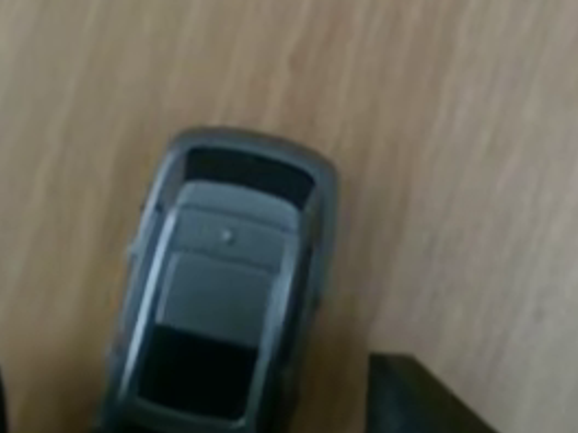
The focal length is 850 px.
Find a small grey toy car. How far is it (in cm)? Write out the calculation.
Pixel: (206, 377)
Endpoints: (112, 354), (293, 399)
Size in the image = √((293 − 112)² + (399 − 354)²) = 187 px
Real size ≈ 2.5 cm
Depth = focal length × real size / size in the image = 850 × 2.5 / 187 = 11.4 cm
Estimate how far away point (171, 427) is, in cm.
10.9
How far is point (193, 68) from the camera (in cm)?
13.0
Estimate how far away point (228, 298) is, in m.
0.11
